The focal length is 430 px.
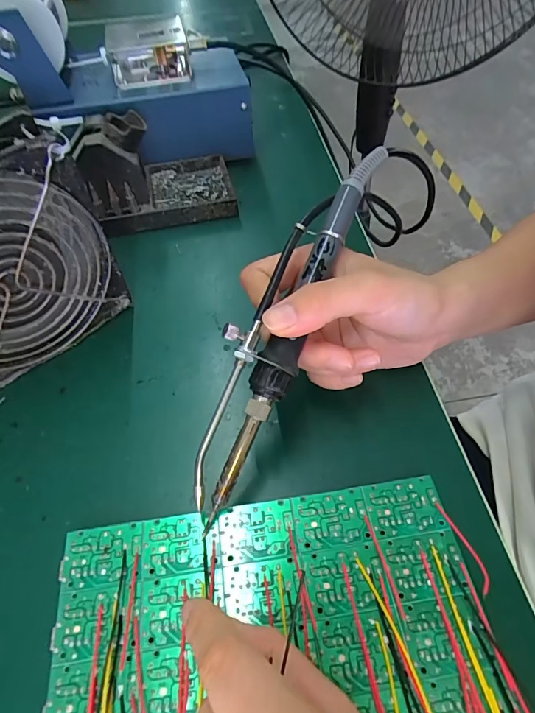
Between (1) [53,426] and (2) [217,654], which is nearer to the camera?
(2) [217,654]

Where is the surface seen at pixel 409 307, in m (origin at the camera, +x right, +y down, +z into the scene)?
(0.069, -0.024, 0.208)

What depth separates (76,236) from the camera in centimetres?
24.0

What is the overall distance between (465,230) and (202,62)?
4.660 ft

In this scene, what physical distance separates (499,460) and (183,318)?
27.4 centimetres

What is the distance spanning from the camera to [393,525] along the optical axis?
0.644 ft

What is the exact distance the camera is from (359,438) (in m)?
0.249

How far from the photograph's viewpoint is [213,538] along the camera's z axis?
0.195 m

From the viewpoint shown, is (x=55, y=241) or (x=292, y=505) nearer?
(x=292, y=505)

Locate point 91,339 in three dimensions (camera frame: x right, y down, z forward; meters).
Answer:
(-0.117, -0.011, 0.283)

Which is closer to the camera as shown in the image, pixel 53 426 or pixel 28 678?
pixel 28 678

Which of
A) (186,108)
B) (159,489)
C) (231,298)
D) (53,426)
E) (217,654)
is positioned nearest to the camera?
(217,654)

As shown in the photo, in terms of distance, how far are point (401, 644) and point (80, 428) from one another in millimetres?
192

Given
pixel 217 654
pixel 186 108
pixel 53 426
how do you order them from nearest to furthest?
pixel 217 654 < pixel 53 426 < pixel 186 108

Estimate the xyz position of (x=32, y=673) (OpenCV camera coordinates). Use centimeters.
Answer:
(-9.9, 13.3, 17.9)

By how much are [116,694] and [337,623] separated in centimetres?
8.9

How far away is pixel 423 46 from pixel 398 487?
0.552m

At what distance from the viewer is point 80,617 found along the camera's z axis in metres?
0.177

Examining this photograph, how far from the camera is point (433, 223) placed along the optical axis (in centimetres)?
152.9

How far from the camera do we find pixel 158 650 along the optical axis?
0.170m

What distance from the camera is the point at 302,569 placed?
0.186 metres

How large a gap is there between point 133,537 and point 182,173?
0.318 metres

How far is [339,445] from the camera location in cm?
25.0
